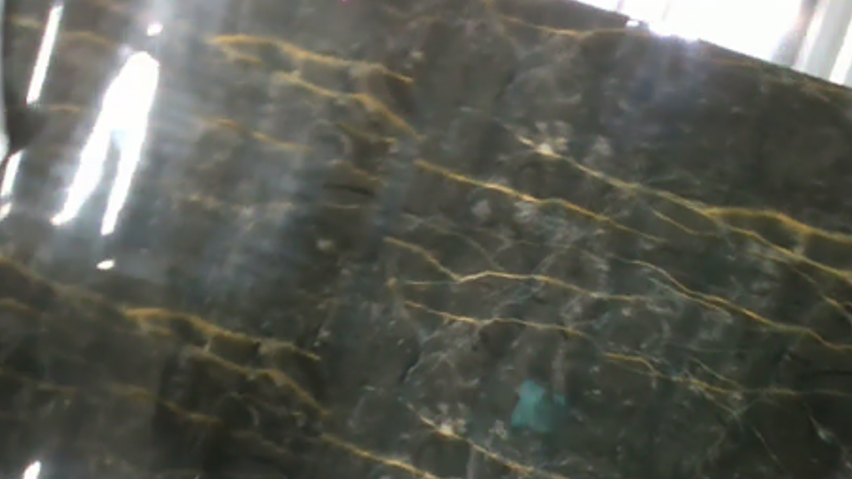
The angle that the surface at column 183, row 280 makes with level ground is 0°.
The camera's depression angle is 76°.
